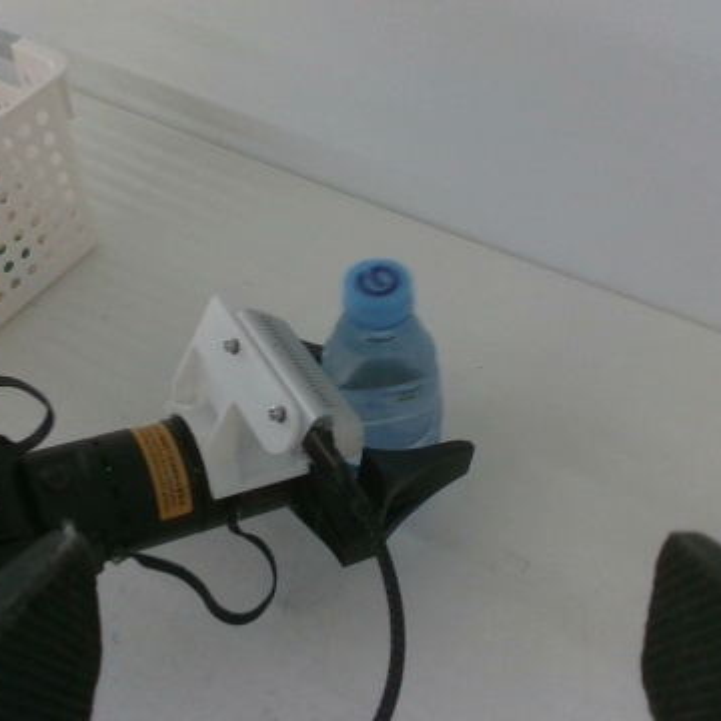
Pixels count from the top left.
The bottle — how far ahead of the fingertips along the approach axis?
0.281 metres.
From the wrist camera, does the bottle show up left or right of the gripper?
Right.
